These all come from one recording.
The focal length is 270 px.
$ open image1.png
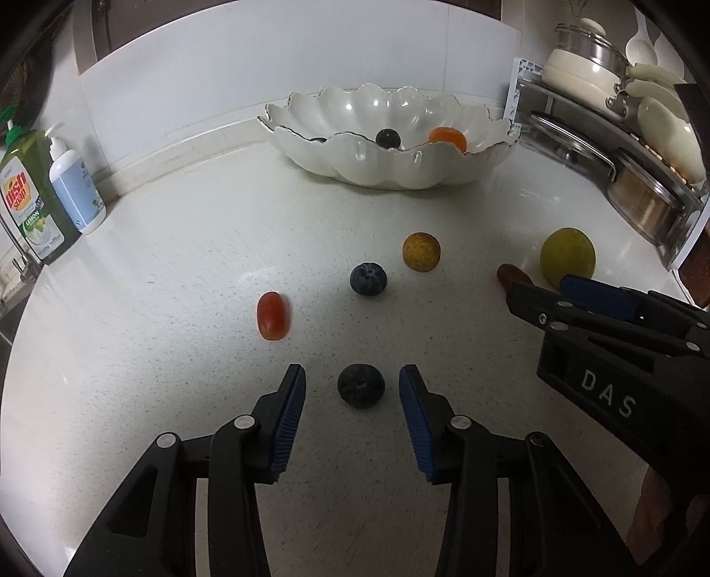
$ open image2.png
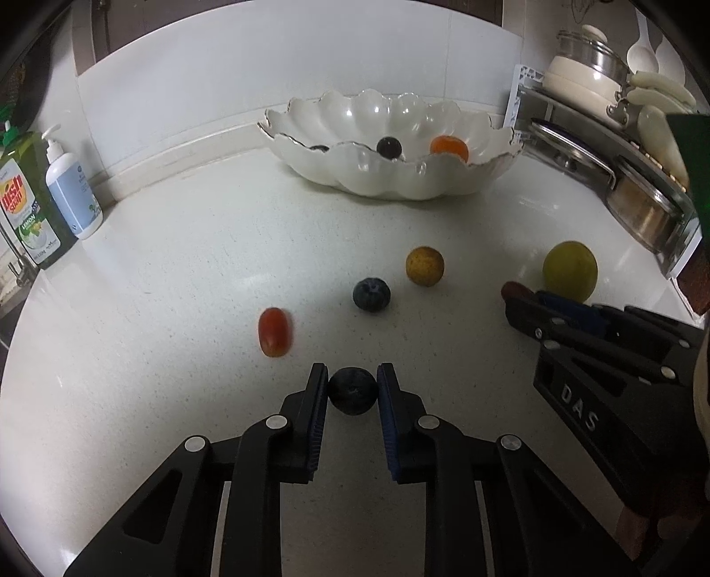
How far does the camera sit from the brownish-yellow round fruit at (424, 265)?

16.5 cm

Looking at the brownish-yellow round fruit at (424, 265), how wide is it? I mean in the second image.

2.6 cm

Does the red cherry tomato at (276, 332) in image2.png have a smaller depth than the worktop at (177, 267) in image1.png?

yes

